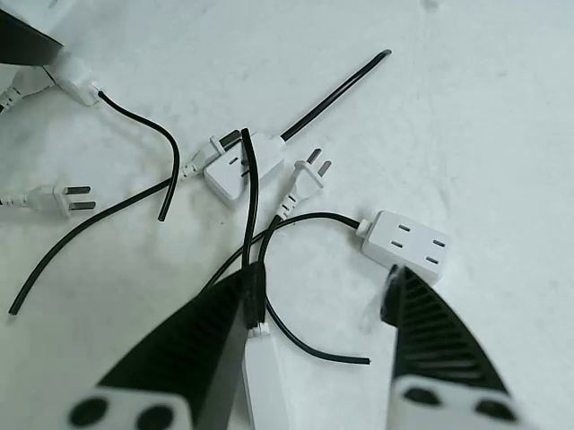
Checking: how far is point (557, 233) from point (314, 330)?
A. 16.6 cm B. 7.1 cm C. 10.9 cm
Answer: A
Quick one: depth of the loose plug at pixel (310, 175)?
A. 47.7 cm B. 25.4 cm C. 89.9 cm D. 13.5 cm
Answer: B
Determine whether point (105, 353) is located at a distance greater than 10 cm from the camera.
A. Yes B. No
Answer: A
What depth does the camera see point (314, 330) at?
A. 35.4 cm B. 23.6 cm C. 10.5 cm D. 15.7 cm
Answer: B
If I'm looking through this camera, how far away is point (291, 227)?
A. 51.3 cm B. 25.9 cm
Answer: B
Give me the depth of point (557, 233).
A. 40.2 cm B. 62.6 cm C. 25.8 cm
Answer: C
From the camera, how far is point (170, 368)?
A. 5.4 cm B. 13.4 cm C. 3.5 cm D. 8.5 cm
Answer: D
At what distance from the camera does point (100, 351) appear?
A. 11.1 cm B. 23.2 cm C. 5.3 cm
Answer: B
